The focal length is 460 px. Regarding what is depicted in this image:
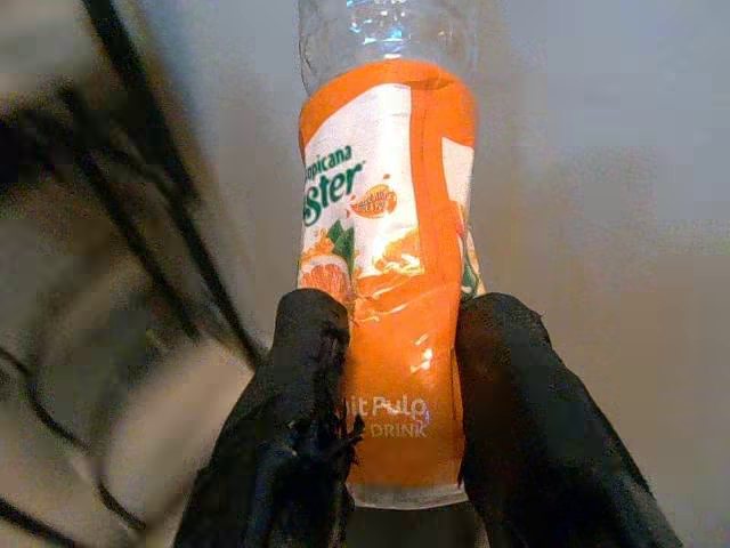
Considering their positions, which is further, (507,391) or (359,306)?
(359,306)

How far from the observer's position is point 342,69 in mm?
125

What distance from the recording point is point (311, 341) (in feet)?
0.264

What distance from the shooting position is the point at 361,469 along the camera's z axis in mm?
87

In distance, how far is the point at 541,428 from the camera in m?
0.062

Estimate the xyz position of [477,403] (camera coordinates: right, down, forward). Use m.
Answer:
(0.019, 0.022, 0.079)

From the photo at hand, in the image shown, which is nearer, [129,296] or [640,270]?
[640,270]

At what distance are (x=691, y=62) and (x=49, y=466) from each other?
108.3 centimetres

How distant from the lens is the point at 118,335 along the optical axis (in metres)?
0.879

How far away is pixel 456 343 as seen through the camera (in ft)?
0.301

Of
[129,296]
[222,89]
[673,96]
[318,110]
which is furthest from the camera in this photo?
[129,296]

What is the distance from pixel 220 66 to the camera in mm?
396

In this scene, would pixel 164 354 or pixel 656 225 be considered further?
pixel 164 354

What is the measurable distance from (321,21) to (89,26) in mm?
362

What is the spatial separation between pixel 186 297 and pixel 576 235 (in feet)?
2.487

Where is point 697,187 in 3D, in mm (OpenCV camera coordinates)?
(170, -43, 234)

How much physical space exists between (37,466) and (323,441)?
105.7cm

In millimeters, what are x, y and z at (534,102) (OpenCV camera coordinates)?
(94, -93, 252)

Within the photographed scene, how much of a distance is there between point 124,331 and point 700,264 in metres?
0.909

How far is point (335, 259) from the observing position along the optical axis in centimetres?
10.4

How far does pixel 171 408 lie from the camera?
0.838m

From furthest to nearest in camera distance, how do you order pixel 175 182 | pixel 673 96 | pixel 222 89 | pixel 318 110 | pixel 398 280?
pixel 175 182 > pixel 222 89 > pixel 673 96 > pixel 318 110 > pixel 398 280

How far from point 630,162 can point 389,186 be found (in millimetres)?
203
